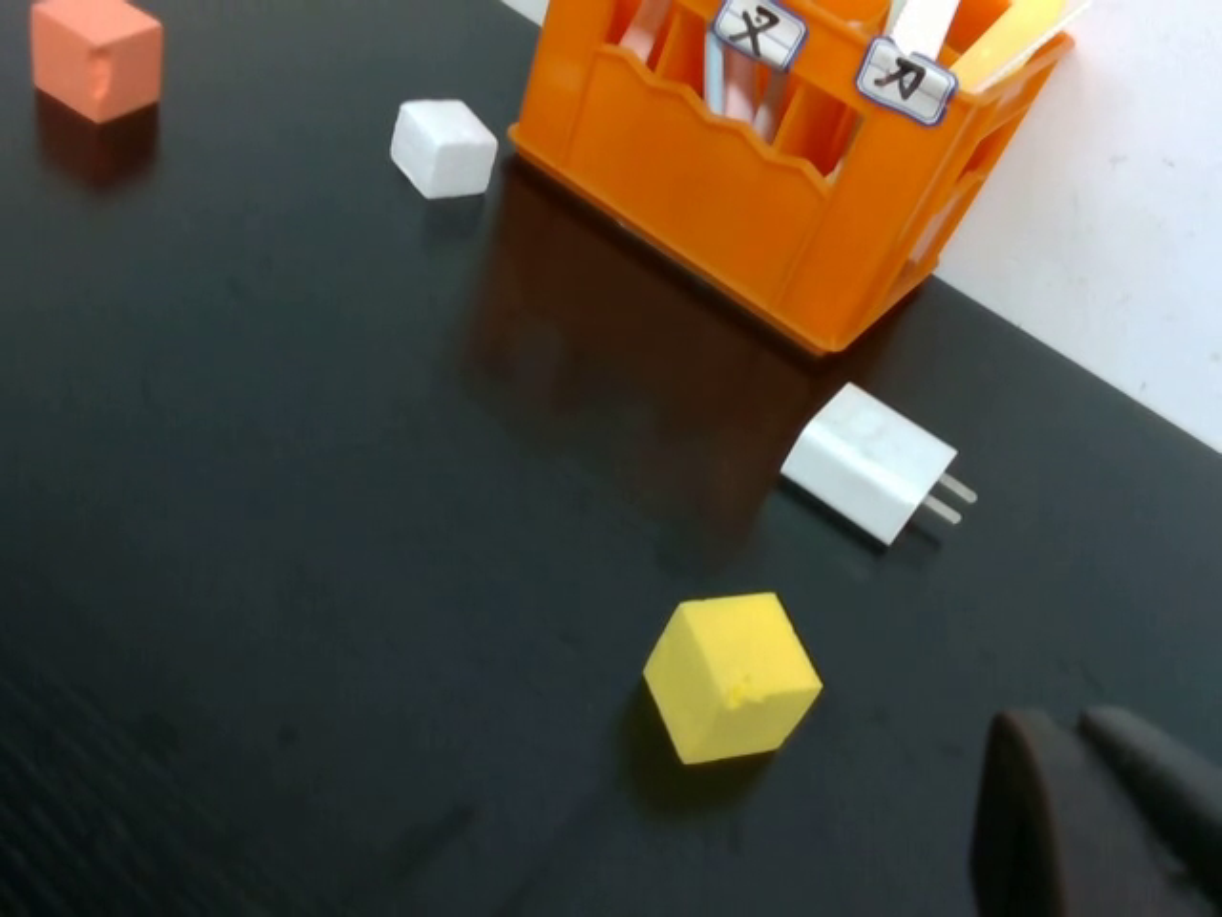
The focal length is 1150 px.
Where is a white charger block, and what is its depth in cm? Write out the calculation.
Location: (869, 463)
Opposite edges: (852, 520), (916, 424)
Span in pixels = sqrt((916 - 852)^2 + (520 - 424)^2) = 115 px
Actual span: about 4.6 cm
Distance from the camera = focal length * actual span / span in pixels = 1150 * 4.6 / 115 = 46.0 cm
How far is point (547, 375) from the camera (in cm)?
46.1
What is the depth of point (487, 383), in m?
0.446
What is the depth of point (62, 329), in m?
0.399
